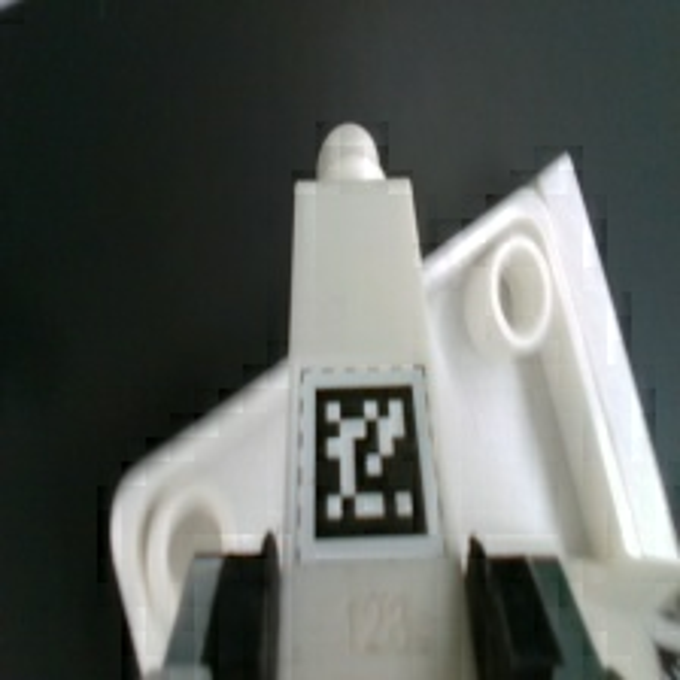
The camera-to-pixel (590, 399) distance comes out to 24.3 cm.
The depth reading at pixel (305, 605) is 7.9 cm.
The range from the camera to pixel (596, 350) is 24.6 cm.
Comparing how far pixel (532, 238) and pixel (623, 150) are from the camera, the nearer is pixel (532, 238).
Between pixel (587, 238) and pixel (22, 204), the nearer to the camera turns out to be pixel (22, 204).
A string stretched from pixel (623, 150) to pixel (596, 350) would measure 8.9 cm.
